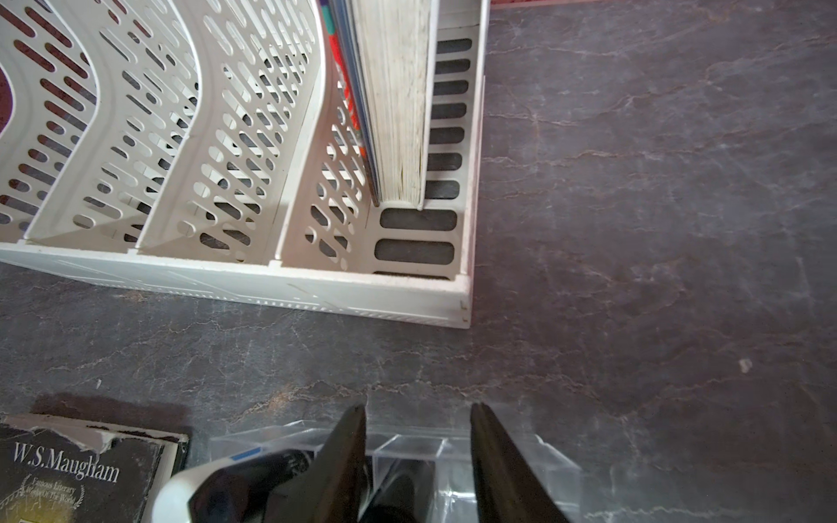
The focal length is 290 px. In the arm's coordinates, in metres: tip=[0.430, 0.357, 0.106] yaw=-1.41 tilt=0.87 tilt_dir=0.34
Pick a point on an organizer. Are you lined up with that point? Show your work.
Organizer: at (184, 177)
Where the gripper would land if lowered straight down: (445, 405)
Offset right in the image ≈ -0.133 m
Offset up in the image ≈ 0.111 m
Image right, in the arm's axes = (cos(yaw), sin(yaw)) = (cos(-1.41), sin(-1.41)) = (0.160, -0.987)
Image up, in the arm's axes = (-sin(yaw), cos(yaw)) = (0.987, 0.160)
Move = offset right · image right + offset up · image up = -0.133 · (0.160, -0.987) + 0.111 · (0.987, 0.160) = (0.088, 0.149) m
New position = tip + move = (0.430, 0.357) + (0.088, 0.149) = (0.518, 0.506) m
Length of the move = √(0.088² + 0.149²) = 0.173 m
Lined up (within 0.02 m)? 0.173 ≥ 0.02, so no
